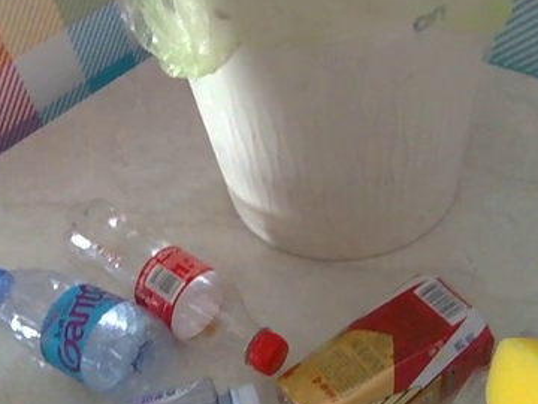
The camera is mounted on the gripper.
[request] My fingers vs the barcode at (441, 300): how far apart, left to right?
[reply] right 170 mm
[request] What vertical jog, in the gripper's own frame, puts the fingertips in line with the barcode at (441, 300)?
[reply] down 190 mm
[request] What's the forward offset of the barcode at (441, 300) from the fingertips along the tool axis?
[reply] 241 mm
